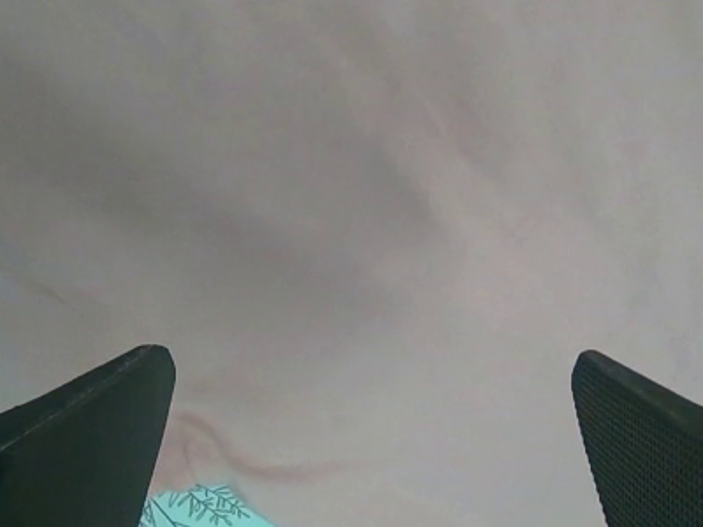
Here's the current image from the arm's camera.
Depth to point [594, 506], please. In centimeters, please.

26.0 cm

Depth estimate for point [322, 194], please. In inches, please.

7.3 in

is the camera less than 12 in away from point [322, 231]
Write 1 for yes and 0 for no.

1

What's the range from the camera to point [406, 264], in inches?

7.9 in

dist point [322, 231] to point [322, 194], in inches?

0.4 in

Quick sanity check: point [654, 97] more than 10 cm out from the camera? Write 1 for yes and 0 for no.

1

